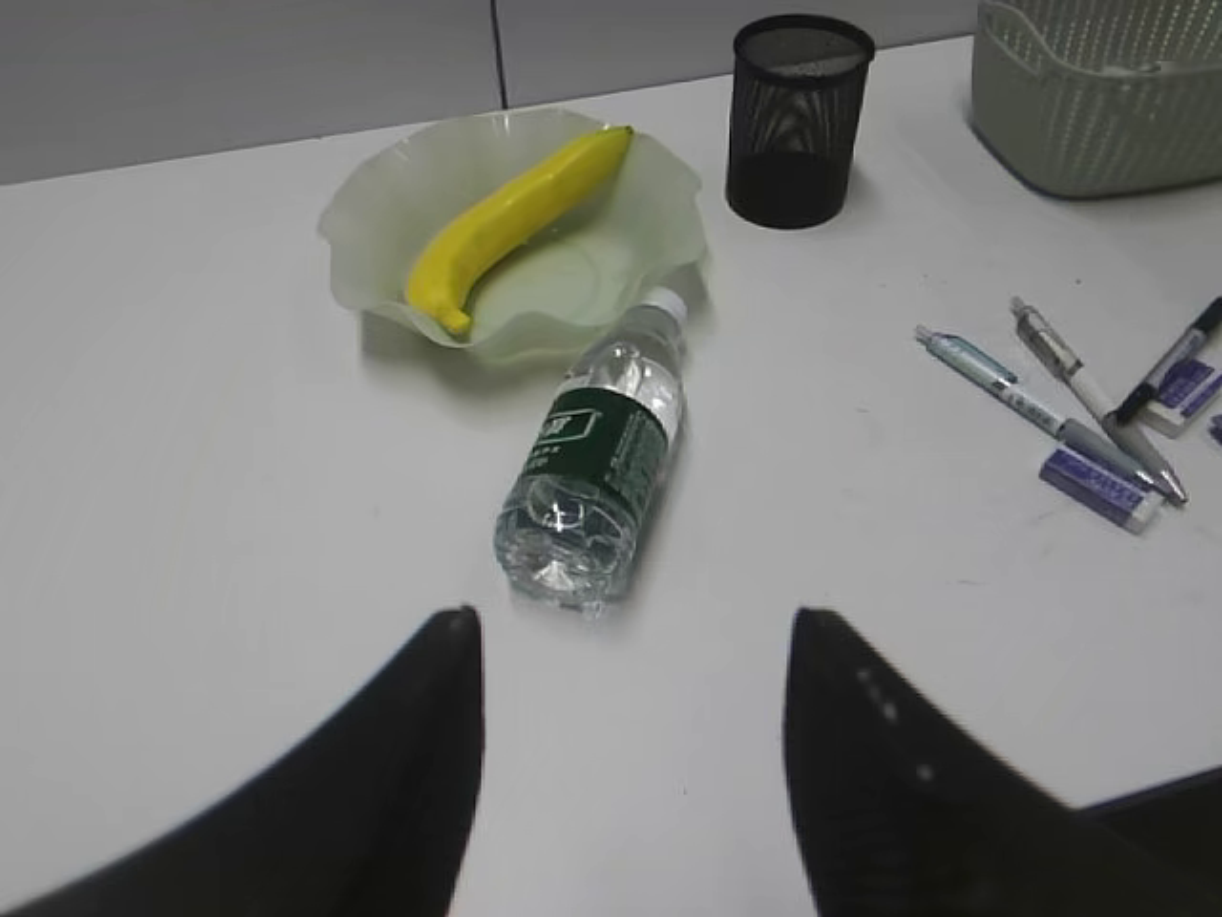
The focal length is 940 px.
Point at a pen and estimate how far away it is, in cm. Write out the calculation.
Pixel: (1051, 348)
Endpoints: (1011, 305), (1187, 499)
Apparent size = sqrt((1187 - 1011)**2 + (499 - 305)**2) = 262 px
Real size ~ 14.1 cm
Distance = focal length * real size / apparent size = 940 * 14.1 / 262 = 50.6 cm
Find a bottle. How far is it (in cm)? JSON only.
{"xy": [579, 501], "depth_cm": 38.3}
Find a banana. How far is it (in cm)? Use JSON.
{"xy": [554, 186], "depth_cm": 55.9}
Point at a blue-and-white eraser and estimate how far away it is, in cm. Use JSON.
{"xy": [1121, 501], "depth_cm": 42.7}
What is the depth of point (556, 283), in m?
0.560
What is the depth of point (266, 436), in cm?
48.7
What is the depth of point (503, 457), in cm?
47.1
